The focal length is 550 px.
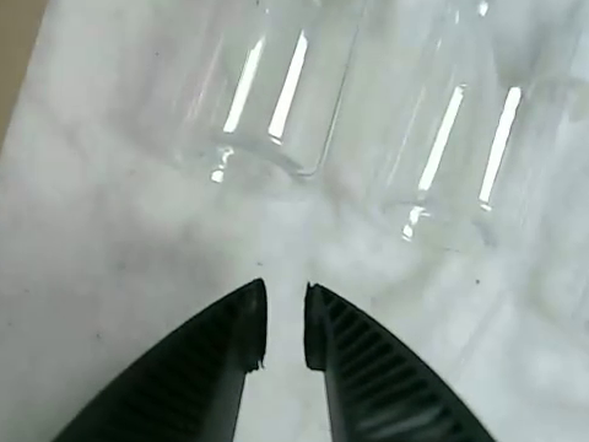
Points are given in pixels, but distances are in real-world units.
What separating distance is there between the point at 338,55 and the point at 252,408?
11.8cm

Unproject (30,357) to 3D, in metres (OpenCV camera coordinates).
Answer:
(-0.071, 0.037, 0.151)

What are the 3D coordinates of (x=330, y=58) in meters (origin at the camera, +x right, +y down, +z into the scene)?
(0.012, -0.055, 0.189)

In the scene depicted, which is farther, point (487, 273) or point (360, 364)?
point (487, 273)

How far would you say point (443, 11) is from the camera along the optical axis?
0.674 ft

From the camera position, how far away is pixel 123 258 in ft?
0.522

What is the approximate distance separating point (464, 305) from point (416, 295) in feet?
0.057

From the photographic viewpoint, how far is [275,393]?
167 millimetres

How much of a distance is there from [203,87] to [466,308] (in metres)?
0.111

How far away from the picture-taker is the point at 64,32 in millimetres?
170

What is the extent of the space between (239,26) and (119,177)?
0.064 m

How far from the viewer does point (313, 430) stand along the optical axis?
169mm

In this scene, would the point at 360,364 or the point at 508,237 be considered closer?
the point at 360,364

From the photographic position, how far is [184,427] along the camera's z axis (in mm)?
90

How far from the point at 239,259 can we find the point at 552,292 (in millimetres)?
110

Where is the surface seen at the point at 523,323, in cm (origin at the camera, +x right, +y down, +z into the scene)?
(7.7, 3.5, 18.4)

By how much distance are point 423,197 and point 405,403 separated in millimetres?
102

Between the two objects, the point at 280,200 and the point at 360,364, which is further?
the point at 280,200

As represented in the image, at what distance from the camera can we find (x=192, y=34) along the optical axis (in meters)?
0.179

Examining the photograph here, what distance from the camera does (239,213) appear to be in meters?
0.169

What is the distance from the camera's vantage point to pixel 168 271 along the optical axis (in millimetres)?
160
